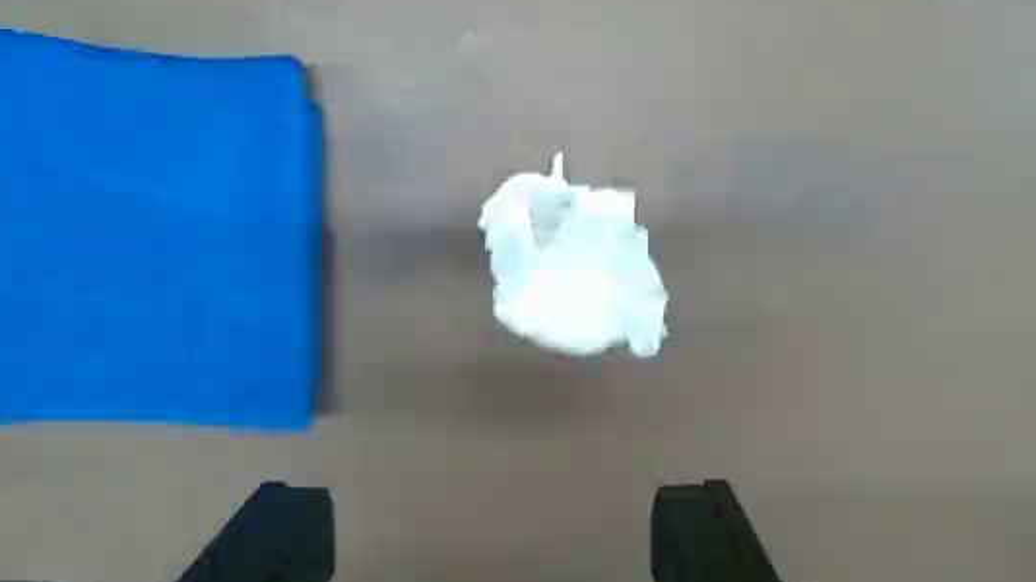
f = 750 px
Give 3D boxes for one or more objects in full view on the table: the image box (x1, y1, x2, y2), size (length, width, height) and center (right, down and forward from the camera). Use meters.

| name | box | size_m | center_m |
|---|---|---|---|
| crumpled white tissue | [479, 153, 667, 357] | [0.093, 0.084, 0.036] | [0.027, -0.016, 0.378] |

